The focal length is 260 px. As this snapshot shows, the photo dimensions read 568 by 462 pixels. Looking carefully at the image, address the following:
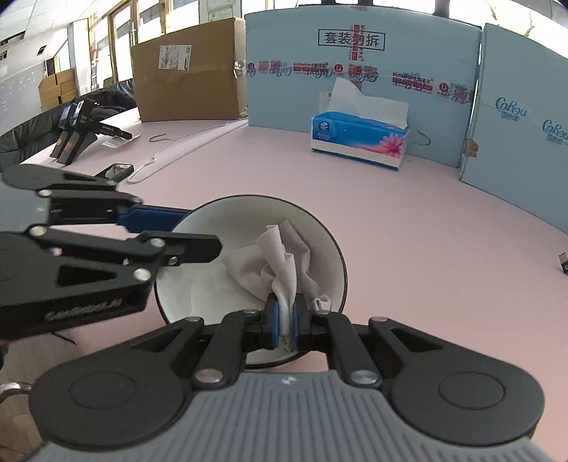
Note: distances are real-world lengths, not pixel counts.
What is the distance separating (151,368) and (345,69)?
53.5 centimetres

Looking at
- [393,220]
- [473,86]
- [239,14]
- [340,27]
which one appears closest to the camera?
[393,220]

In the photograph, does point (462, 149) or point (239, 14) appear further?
point (239, 14)

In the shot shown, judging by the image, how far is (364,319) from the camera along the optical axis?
0.187 metres

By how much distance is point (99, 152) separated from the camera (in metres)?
0.556

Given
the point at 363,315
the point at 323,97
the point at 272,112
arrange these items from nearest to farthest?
the point at 363,315 → the point at 323,97 → the point at 272,112

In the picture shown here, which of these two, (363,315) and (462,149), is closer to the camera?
(363,315)

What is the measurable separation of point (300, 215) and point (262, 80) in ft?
1.638

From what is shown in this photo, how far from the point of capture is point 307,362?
0.149m

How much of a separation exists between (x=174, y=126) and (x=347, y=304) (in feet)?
2.281

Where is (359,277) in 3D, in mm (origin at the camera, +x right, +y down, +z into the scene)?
(63, 35, 221)

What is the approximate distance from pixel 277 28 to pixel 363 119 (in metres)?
0.283

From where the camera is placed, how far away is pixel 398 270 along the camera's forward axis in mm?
226

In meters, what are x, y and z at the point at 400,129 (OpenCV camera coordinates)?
(0.185, -0.173, 0.377)

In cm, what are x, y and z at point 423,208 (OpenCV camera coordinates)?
(17.7, -3.6, 30.8)

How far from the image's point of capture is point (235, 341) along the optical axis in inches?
2.99

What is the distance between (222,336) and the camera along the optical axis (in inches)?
3.10

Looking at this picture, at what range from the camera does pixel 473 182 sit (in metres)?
0.362

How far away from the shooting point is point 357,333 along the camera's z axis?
8.6 cm

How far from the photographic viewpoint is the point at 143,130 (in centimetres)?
67.5

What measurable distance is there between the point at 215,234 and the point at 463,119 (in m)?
0.469

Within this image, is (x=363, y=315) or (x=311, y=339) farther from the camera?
(x=363, y=315)

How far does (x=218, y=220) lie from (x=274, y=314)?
7.2 centimetres
